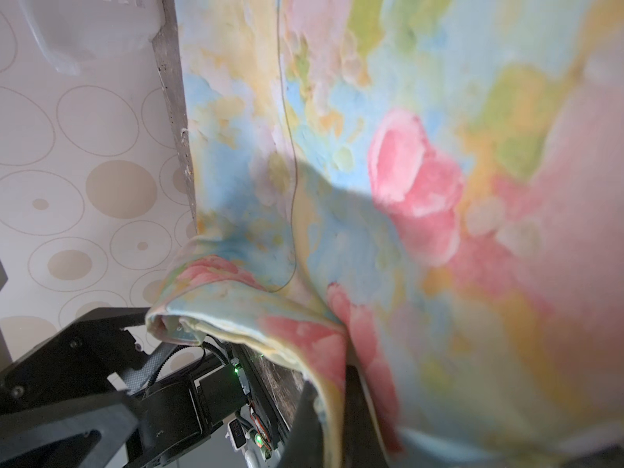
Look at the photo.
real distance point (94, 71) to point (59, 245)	29 centimeters
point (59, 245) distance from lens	50 centimeters
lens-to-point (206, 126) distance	15 centimeters
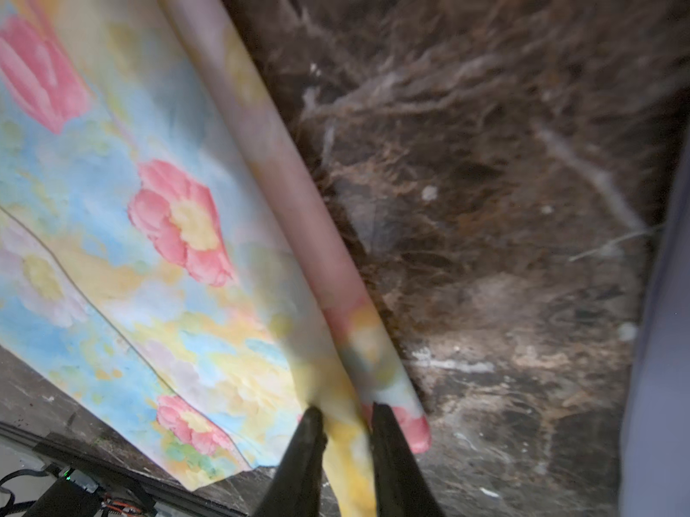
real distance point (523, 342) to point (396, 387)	5 centimeters
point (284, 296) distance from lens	9 centimeters
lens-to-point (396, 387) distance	11 centimeters
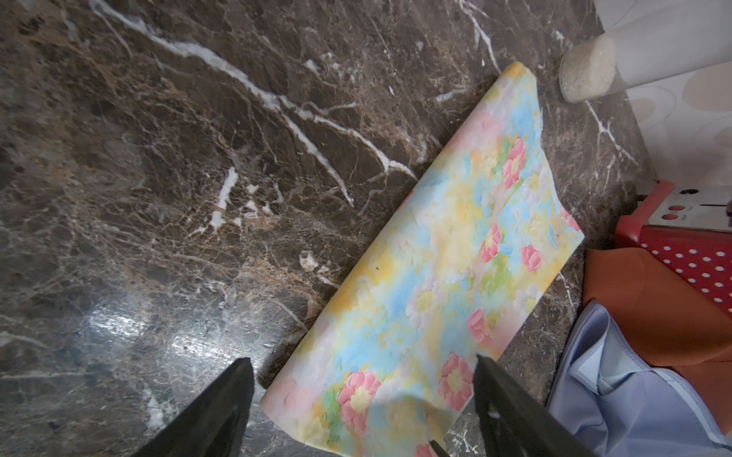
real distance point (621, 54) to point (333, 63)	34 centimeters
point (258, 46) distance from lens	17 centimeters
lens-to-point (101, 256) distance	14 centimeters
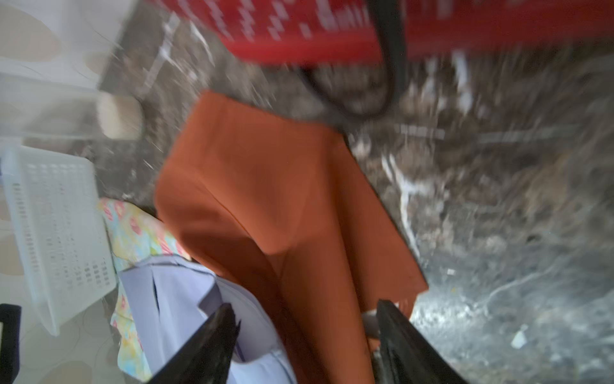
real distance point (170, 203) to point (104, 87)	33 centimeters
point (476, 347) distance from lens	14 centimeters
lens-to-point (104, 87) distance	40 centimeters
